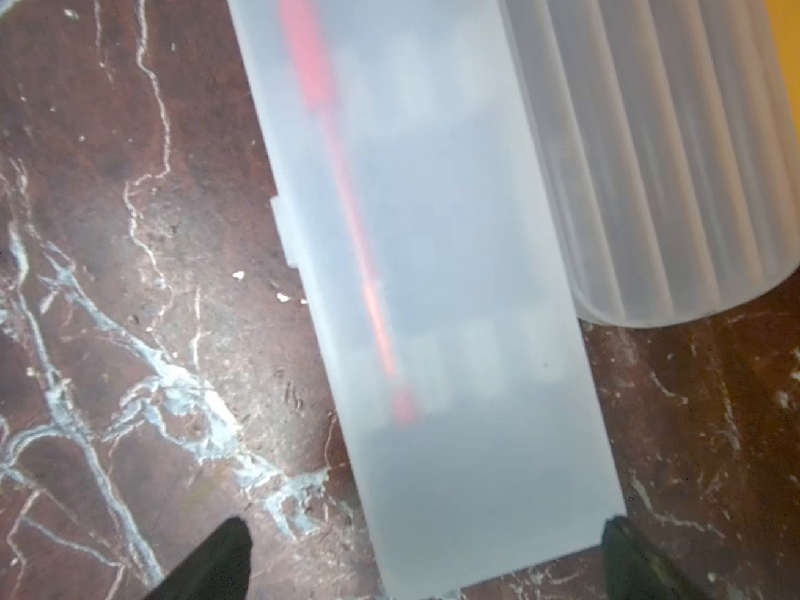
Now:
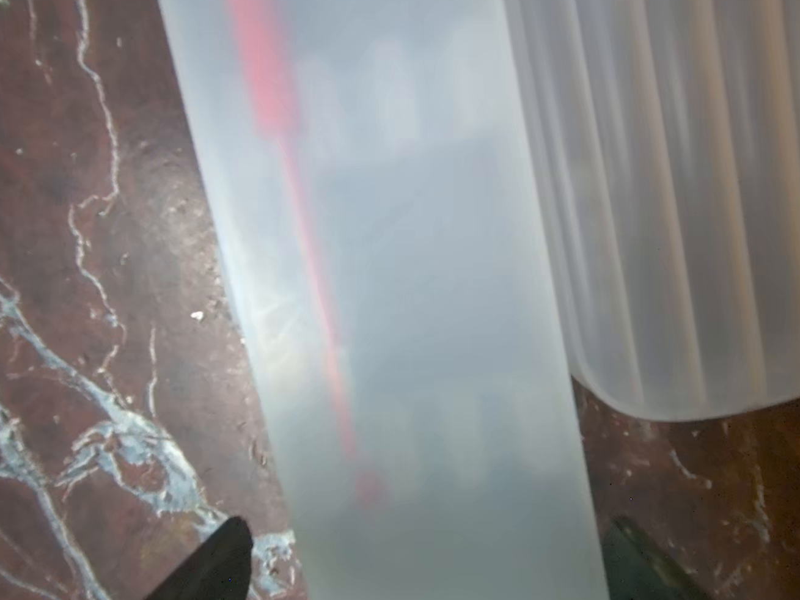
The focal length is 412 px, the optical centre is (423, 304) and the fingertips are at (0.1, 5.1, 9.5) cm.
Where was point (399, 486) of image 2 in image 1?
[432, 402]
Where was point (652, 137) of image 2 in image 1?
[614, 110]
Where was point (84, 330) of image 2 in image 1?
[135, 293]
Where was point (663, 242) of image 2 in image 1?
[630, 192]
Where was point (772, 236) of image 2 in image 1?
[712, 182]
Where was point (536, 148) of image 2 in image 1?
[525, 123]
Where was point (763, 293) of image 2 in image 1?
[709, 226]
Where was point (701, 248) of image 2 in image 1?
[660, 195]
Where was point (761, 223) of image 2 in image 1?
[702, 174]
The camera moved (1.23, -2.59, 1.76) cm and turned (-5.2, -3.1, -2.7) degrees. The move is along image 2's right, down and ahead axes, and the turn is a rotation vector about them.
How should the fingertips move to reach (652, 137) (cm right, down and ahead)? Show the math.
Same point in image 1: (614, 110)
Lens distortion: small, but non-square pixels can throw off triangulation
Depth by eye ≈ 9.3 cm
Right of the camera ≈ 5.2 cm
Down from the camera ≈ -3.5 cm
Offset = (right, down, depth) - fingertips = (5.2, -3.5, 9.3) - (0.1, 5.1, 9.5) = (5.1, -8.6, -0.2) cm
Between the fingers? no
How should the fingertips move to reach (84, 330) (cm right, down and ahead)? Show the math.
Same point in image 1: (135, 293)
Lens distortion: small
Corrected for the turn = (135, 293) rotated by (5.2, 3.1, 2.7) degrees = (167, 244)
Parallax in y = 244 - 330 = -86 px
Pixels from centre = 244 - 304 = -60 px
Depth = (focal length × move down - pixels from centre × move ahead) / parallax = (412 × (-2.59) - (-60) × 1.76) / (-86) = (-1067.08 - (-105.6)) / (-86) = -961.48 / (-86) = 11.2 cm
Right of the camera = (x - centre x) × depth / focal length = (84 - 423) × 11.2 / 412 = -9.2 cm
Down from the camera = (y - centre y) × depth / focal length = (330 - 304) × 11.2 / 412 = 0.7 cm
Offset = (right, down, depth) - fingertips = (-9.2, 0.7, 11.2) - (0.1, 5.1, 9.5) = (-9.3, -4.4, 1.7) cm
Between the fingers? no
